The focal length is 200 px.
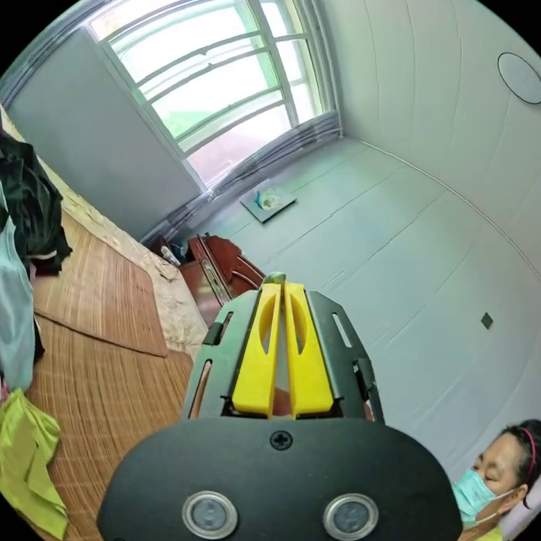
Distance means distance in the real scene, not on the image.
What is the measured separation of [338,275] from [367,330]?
61.6cm

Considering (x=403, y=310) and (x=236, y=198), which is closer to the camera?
(x=403, y=310)

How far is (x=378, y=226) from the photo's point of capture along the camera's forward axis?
79.30 inches

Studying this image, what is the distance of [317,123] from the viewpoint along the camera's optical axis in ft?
9.17

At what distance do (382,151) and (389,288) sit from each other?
2.57 m

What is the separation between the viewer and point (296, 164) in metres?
2.99

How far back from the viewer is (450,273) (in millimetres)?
1486

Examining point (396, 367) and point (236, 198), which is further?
point (236, 198)

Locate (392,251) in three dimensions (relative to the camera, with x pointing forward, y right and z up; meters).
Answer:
(1.823, 1.282, 0.221)

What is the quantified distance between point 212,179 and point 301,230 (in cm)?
159.5

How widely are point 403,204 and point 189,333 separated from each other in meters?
2.76

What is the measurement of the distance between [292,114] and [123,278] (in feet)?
10.63

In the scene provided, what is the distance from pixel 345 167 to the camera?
2668mm

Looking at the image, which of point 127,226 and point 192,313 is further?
point 127,226

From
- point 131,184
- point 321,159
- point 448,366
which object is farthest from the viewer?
point 321,159

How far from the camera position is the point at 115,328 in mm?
832

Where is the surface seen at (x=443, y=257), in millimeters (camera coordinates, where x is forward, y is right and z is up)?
(1587, 1846, 179)

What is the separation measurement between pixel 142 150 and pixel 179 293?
6.062ft

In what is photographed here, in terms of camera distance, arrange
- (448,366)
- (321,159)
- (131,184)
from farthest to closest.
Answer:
(321,159) → (131,184) → (448,366)

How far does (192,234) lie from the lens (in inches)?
112.07

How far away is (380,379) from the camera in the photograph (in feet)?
4.24

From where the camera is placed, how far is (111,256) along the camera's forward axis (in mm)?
1181

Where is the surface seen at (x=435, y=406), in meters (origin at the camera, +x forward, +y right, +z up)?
(1.001, 1.392, -1.121)
